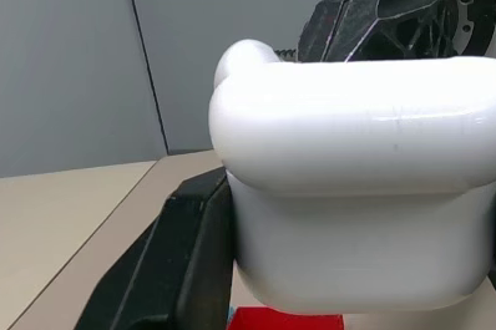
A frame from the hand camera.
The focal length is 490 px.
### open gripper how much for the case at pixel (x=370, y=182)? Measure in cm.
4.6 centimetres

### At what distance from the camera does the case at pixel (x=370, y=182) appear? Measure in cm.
The depth is 7.5 centimetres.

